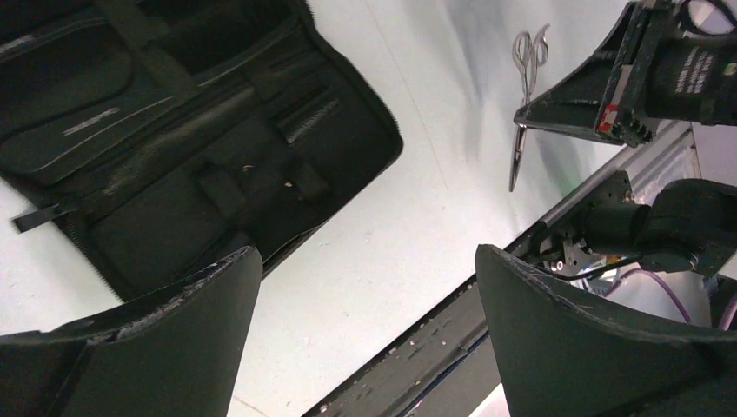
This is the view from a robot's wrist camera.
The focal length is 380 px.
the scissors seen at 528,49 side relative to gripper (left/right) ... right
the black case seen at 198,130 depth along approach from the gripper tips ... 0.12 m
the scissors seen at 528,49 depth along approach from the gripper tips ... 0.32 m
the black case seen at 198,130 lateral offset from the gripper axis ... 0.11 m left
